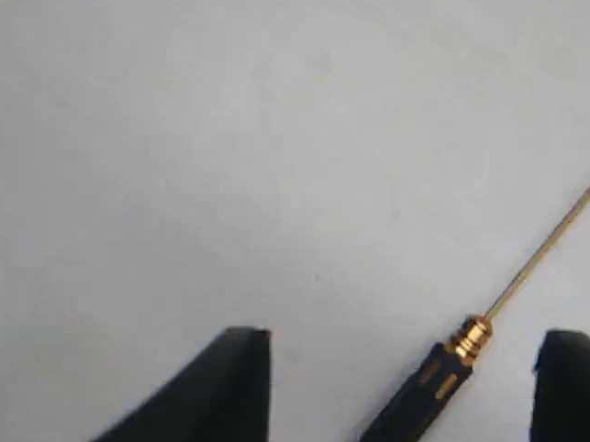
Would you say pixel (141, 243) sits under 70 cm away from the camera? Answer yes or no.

yes

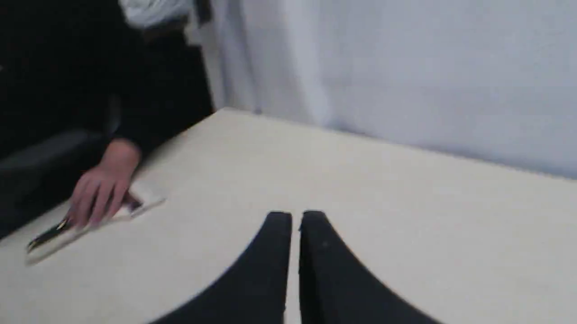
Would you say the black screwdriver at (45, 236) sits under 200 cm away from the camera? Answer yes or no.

yes

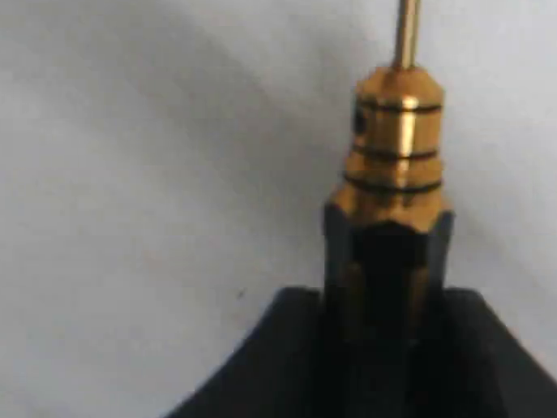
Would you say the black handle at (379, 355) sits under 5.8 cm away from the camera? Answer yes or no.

no

